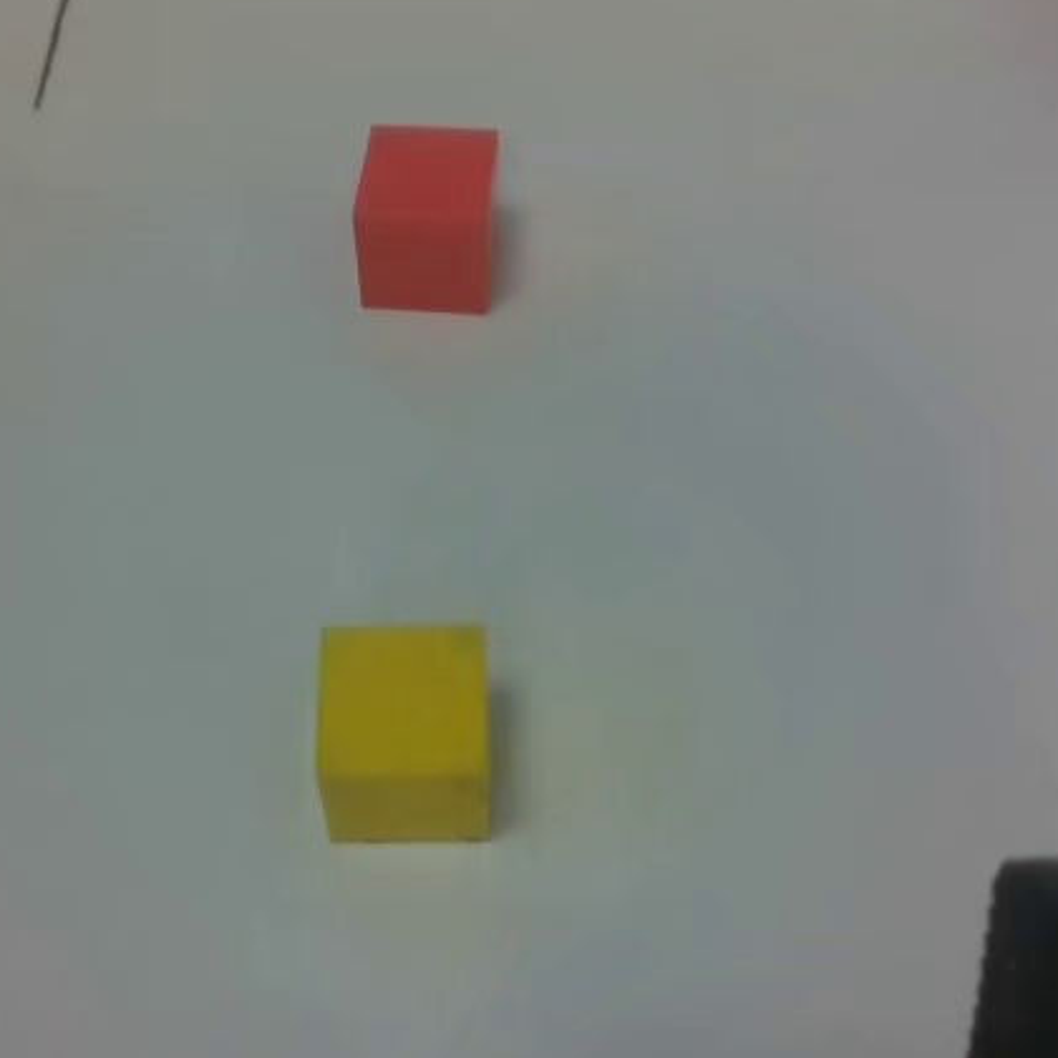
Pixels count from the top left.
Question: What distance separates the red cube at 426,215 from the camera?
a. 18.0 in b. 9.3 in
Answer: a. 18.0 in

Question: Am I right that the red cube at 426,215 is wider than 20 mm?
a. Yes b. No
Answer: a. Yes

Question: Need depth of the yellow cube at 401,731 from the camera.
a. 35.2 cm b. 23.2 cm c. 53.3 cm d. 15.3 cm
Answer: a. 35.2 cm

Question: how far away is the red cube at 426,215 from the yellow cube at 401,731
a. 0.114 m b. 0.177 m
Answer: b. 0.177 m

